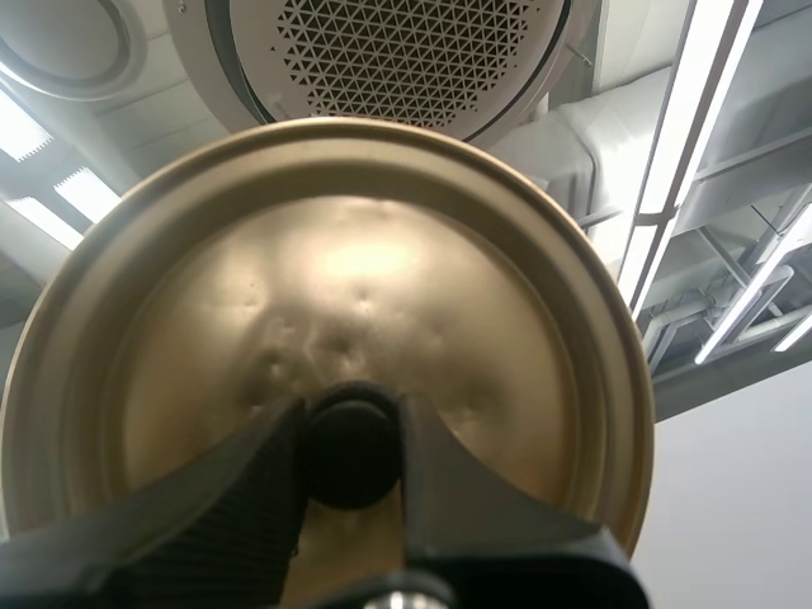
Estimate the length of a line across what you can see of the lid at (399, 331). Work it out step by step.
Actual size ≈ 16.9 cm
Opposite edges: (29, 321), (637, 339)
Size in pixels = √((637 - 29)² + (339 - 321)²) = 608 px
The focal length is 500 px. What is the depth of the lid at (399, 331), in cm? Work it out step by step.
Distance = focal length · actual size / size in pixels = 500 · 16.9 / 608 = 13.9 cm
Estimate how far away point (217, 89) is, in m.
1.03
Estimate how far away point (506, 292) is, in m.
0.15
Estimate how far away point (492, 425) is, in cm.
14.7
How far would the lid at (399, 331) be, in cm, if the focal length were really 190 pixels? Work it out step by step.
Distance = focal length · actual size / size in pixels = 190 · 16.9 / 608 = 5.3 cm
